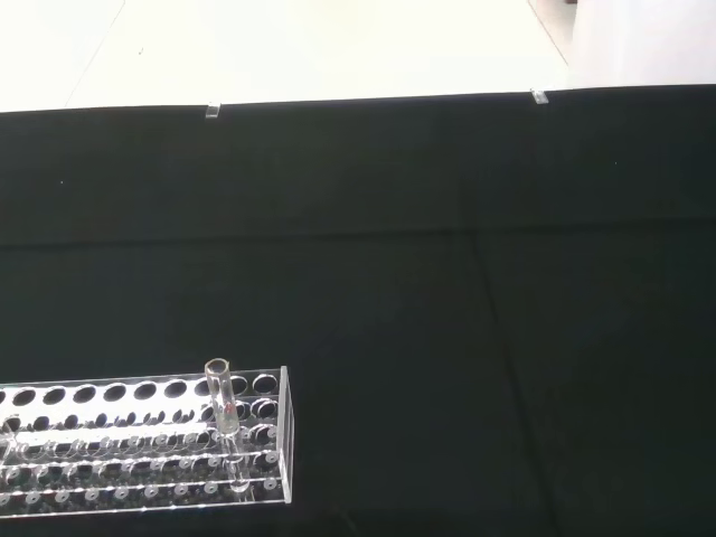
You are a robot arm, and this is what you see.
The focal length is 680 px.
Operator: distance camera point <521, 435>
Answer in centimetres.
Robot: 58.8 centimetres
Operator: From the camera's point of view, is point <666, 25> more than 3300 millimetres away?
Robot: no
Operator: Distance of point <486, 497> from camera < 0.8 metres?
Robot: yes
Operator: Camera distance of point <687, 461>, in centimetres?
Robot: 56.7 centimetres
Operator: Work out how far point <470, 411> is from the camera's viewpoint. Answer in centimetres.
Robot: 60.7 centimetres
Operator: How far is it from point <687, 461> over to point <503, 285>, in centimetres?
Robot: 24.4 centimetres
